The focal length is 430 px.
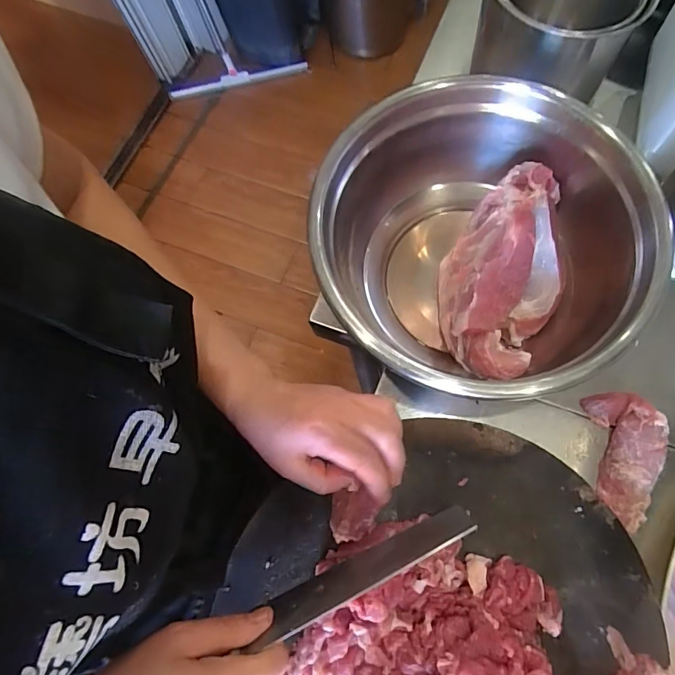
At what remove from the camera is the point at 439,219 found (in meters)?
0.472

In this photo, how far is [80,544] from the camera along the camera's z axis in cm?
19.1

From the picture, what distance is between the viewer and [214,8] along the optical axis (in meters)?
1.359

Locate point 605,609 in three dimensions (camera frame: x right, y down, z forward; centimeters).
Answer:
(21.0, 21.3, 30.2)

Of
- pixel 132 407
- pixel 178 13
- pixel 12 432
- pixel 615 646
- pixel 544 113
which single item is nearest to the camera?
pixel 12 432

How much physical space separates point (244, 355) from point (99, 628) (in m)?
0.190

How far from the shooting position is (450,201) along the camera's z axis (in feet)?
1.552

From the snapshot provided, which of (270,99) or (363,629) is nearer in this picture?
(363,629)

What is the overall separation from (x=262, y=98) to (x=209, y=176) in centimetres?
30.1

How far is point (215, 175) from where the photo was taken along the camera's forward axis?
140.4cm

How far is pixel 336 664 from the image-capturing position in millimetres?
300

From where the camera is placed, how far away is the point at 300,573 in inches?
13.51

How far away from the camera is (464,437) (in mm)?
360

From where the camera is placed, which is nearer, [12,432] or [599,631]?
[12,432]

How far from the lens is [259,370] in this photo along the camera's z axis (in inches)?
13.55

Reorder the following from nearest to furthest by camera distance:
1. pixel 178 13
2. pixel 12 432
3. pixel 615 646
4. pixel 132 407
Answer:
pixel 12 432
pixel 132 407
pixel 615 646
pixel 178 13

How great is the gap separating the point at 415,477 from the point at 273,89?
1401mm

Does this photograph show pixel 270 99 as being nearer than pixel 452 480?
No

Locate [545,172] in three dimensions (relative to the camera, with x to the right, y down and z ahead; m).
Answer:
(0.199, -0.155, 0.396)

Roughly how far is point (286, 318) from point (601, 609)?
3.436ft

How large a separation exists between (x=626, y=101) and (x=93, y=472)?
0.675 metres

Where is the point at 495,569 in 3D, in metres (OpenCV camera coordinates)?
(0.123, 0.179, 0.311)

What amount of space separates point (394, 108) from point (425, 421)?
0.277m
